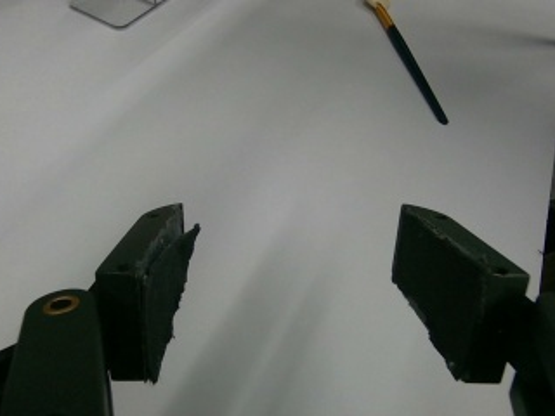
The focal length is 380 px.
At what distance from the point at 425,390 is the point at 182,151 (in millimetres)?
184

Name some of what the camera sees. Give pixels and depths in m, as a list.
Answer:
- dark-handled brush (411, 61): 0.302 m

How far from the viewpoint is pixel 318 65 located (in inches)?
11.52

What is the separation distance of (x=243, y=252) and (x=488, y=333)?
142 millimetres

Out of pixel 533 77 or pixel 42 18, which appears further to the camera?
pixel 533 77

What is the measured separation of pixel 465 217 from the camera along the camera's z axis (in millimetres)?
234

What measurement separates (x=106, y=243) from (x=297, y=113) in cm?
15.0

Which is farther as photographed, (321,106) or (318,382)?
(321,106)

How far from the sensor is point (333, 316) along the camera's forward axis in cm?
19.1

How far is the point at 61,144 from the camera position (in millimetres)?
224

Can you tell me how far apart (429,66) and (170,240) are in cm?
29.2

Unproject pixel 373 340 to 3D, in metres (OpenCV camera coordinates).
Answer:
(0.047, 0.065, 0.187)

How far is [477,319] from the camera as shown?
73 mm

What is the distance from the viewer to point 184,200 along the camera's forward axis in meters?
0.21

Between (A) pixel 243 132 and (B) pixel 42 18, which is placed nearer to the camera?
(A) pixel 243 132

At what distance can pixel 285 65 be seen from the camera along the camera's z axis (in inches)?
11.34

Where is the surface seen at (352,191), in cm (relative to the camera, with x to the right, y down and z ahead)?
(4.6, -1.0, 23.3)

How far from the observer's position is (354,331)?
18.8cm
